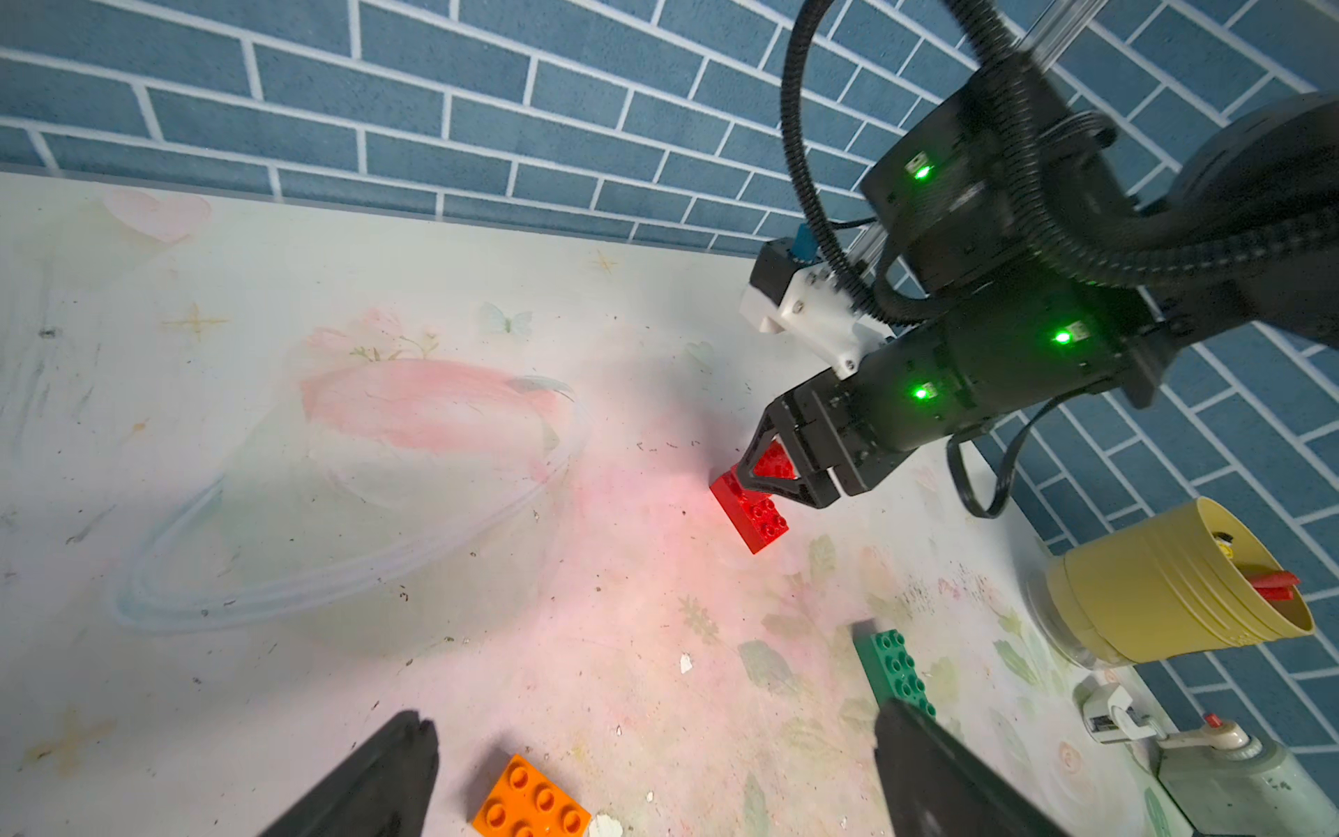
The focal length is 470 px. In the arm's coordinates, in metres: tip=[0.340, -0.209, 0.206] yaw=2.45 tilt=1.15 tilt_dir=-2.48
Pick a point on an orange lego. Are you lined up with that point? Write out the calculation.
Orange lego: at (527, 809)
Where the gripper would land, going straight down: (499, 773)
Offset right in the image: about 0.015 m
Offset up in the image: about -0.013 m
Image right, in the arm's axes = (cos(yaw), sin(yaw)) = (cos(2.45), sin(2.45)) = (-0.770, 0.638)
Image up, in the arm's axes = (-sin(yaw), cos(yaw)) = (-0.638, -0.770)
Move = offset right * image right + offset up * image up = 0.015 * (-0.770, 0.638) + (-0.013) * (-0.638, -0.770) = (-0.003, 0.020) m
New position = tip + move = (0.340, -0.209) + (-0.003, 0.020) = (0.337, -0.189) m
Length of the move = sqrt((-0.003)^2 + 0.020^2) = 0.02022 m
Lined up (within 0.02 m)? 0.02022 >= 0.02, so no
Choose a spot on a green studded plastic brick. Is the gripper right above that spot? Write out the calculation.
Green studded plastic brick: at (890, 667)
Where the gripper would land, going straight down: (499, 773)
Offset right in the image: about 0.270 m
Offset up in the image: about 0.066 m
Image right, in the arm's axes = (cos(yaw), sin(yaw)) = (cos(2.45), sin(2.45)) = (-0.770, 0.638)
Image up, in the arm's axes = (-sin(yaw), cos(yaw)) = (-0.638, -0.770)
Move = offset right * image right + offset up * image up = 0.270 * (-0.770, 0.638) + 0.066 * (-0.638, -0.770) = (-0.250, 0.121) m
New position = tip + move = (0.340, -0.209) + (-0.250, 0.121) = (0.090, -0.088) m
Length of the move = sqrt((-0.250)^2 + 0.121^2) = 0.278 m
Lined up (within 0.02 m)? 0.278 >= 0.02, so no
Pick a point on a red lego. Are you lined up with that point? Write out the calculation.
Red lego: at (750, 510)
Where the gripper would land, going straight down: (499, 773)
Offset right in the image: about 0.160 m
Offset up in the image: about 0.164 m
Image right, in the arm's axes = (cos(yaw), sin(yaw)) = (cos(2.45), sin(2.45)) = (-0.770, 0.638)
Image up, in the arm's axes = (-sin(yaw), cos(yaw)) = (-0.638, -0.770)
Move = offset right * image right + offset up * image up = 0.160 * (-0.770, 0.638) + 0.164 * (-0.638, -0.770) = (-0.228, -0.024) m
New position = tip + move = (0.340, -0.209) + (-0.228, -0.024) = (0.112, -0.233) m
Length of the move = sqrt((-0.228)^2 + (-0.024)^2) = 0.229 m
Lined up (within 0.02 m)? 0.229 >= 0.02, so no
